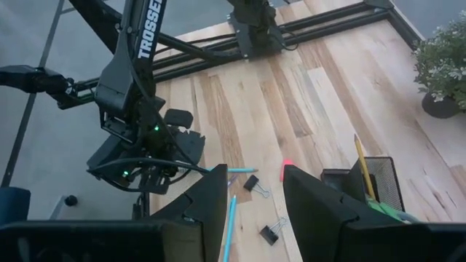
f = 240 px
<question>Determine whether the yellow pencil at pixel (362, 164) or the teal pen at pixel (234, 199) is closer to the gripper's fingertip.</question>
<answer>That would be the yellow pencil.</answer>
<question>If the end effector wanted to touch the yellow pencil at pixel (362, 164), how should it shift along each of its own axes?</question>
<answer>It's 21.0 cm right, 13.6 cm down and 26.1 cm forward.</answer>
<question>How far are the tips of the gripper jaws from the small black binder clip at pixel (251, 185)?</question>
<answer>41.4 cm.</answer>
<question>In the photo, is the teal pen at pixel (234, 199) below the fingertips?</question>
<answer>Yes.</answer>
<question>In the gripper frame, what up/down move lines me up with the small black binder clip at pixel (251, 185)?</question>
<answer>It's 23.1 cm down.</answer>
